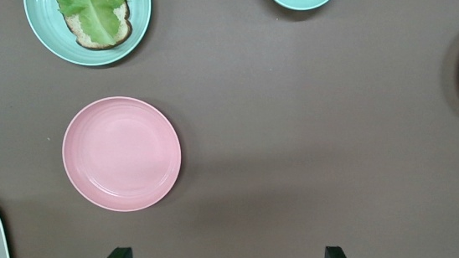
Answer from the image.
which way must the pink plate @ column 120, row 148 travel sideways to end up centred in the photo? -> right
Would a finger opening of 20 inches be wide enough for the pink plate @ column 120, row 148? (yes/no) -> yes
